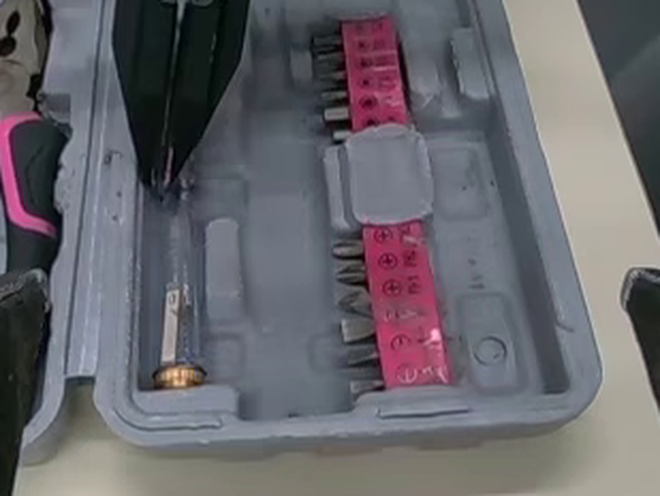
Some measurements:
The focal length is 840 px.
Along the camera's viewing axis, pixel (131, 127) is 22.2 cm out.
The distance of pixel (73, 214) from pixel (283, 60) is about 8.4 cm.
Of pixel (240, 379) and pixel (283, 60), the one nearer the lens is pixel (240, 379).
A straight line from pixel (312, 221) to pixel (387, 176) would be 2.4 cm long.
